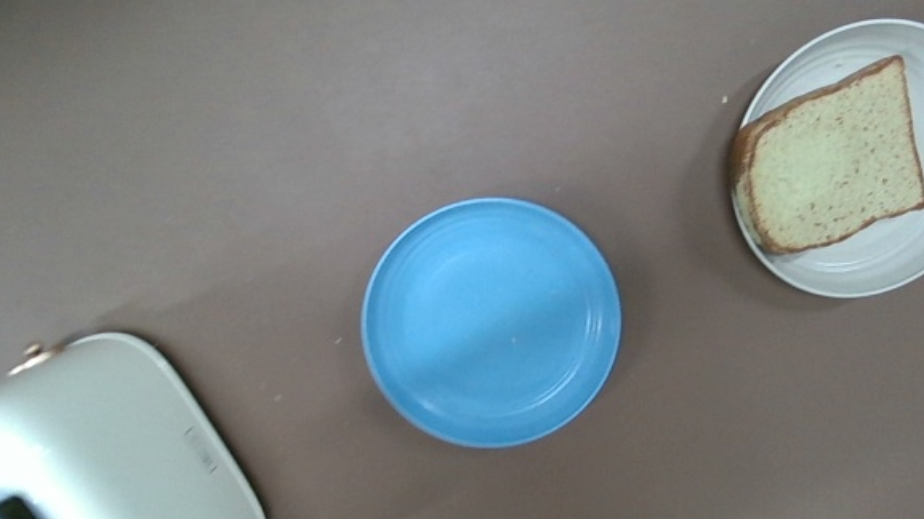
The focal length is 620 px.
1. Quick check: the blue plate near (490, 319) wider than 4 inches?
yep
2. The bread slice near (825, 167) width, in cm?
about 13.7 centimeters
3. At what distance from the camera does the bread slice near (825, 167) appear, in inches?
about 17.5 inches
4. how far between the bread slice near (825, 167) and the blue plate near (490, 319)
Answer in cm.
about 26.9 centimeters
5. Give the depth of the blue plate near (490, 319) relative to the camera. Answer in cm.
about 49.6 centimeters
